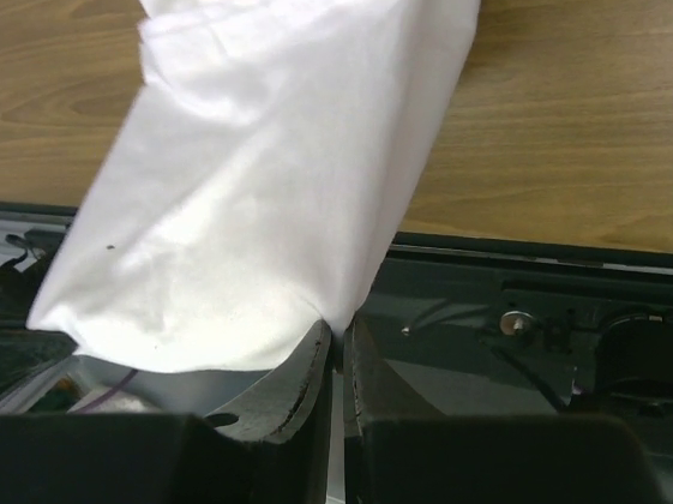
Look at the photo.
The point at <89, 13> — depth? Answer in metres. About 0.361m
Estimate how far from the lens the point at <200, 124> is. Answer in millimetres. About 266mm
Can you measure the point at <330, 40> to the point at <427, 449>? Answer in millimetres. About 230mm
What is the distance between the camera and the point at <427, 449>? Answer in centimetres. About 3.1cm
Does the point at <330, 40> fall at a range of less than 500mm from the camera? Yes
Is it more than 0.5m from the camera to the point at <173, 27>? No
